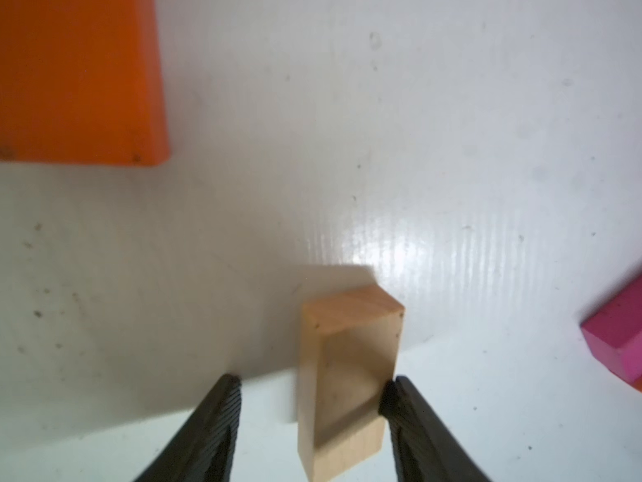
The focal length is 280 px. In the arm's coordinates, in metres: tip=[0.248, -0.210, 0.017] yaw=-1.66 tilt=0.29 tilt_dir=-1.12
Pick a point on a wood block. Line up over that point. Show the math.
Wood block: pixel (349, 372)
Going straight down, the gripper lands at: (315, 388)
Gap right in the picture ≈ 0.008 m
Gap up in the picture ≈ 0.015 m
Picture right, in the arm's axes = (cos(yaw), sin(yaw)) = (cos(-1.66), sin(-1.66)) = (-0.089, -0.996)
Picture up, in the arm's axes = (-sin(yaw), cos(yaw)) = (0.996, -0.089)
Move = gap right × picture right + gap up × picture up = 0.008 × (-0.089, -0.996) + 0.015 × (0.996, -0.089) = (0.014, -0.009) m
New position = tip + move = (0.248, -0.210) + (0.014, -0.009) = (0.262, -0.219) m
Length of the move = √(0.014² + (-0.009)²) = 0.017 m
Already lined up (within 0.02 m)? 0.017 < 0.02, so yes
